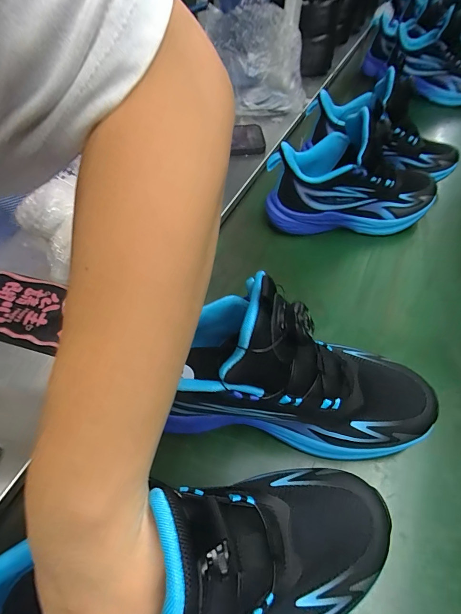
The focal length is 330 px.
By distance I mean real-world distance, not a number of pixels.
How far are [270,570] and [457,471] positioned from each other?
20.5cm

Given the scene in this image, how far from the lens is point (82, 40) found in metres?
0.11

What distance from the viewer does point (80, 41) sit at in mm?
114

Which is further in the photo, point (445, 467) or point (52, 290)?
point (52, 290)

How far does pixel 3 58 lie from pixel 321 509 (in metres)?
0.29

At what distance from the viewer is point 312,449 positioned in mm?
293

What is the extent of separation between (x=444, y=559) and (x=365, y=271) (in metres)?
0.30

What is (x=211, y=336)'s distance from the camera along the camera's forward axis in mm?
308

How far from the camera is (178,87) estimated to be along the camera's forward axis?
0.420 feet

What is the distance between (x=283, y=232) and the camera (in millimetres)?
464

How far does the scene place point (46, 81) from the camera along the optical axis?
117mm

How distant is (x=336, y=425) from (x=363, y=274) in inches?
9.08

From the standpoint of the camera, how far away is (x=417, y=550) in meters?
0.26

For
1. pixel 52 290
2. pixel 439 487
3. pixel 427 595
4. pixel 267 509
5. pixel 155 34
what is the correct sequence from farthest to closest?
pixel 52 290 > pixel 439 487 > pixel 427 595 > pixel 267 509 > pixel 155 34

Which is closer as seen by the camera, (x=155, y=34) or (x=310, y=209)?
(x=155, y=34)

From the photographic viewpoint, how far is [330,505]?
23.1cm

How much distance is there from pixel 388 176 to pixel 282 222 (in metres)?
0.15

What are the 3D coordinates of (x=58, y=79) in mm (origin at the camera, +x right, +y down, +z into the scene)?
(-61, -81, 117)

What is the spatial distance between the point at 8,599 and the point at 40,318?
0.767 ft

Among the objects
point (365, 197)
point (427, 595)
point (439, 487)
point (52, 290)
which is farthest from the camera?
point (365, 197)

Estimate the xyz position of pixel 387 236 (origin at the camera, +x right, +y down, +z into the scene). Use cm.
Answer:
(22.4, -10.1, 46.9)

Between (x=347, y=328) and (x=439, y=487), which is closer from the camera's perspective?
(x=439, y=487)

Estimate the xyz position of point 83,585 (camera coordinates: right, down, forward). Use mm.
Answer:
(-61, 115, 136)
